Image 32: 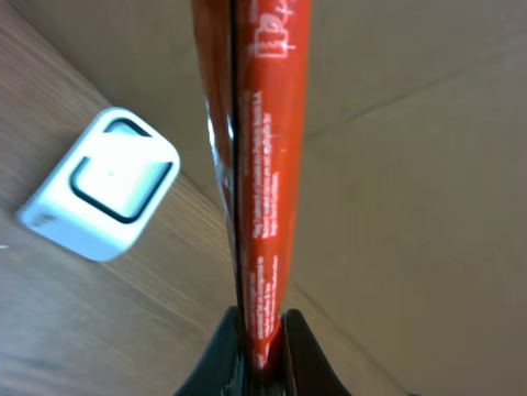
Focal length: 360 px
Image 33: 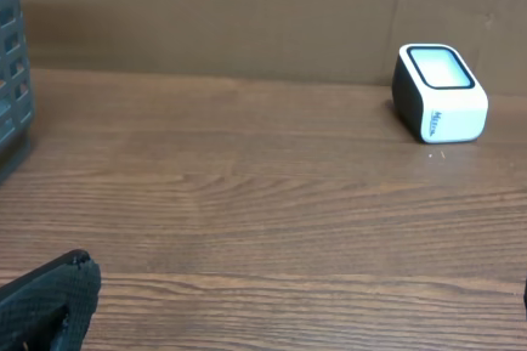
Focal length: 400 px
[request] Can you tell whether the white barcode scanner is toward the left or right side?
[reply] right
